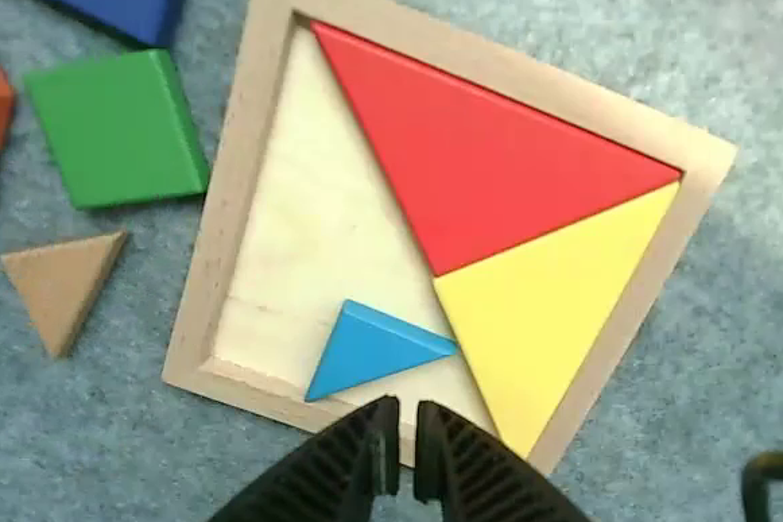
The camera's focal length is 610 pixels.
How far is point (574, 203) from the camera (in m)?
0.16
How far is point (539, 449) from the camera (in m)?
0.19
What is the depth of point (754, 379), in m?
0.19
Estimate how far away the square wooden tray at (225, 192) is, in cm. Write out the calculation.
Physical span ≈ 12.1 cm
Opposite edges: (214, 168), (645, 314)
Span in the image = √((645 - 214)² + (314 - 168)²) = 455 px
Depth = focal length × physical span / span in the image = 610 × 12.1 / 455 = 16.2 cm
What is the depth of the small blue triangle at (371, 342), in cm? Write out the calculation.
Physical span ≈ 2.2 cm
Opposite edges: (359, 304), (382, 376)
Span in the image = √((382 - 359)² + (376 - 304)²) = 76 px
Depth = focal length × physical span / span in the image = 610 × 2.2 / 76 = 17.7 cm
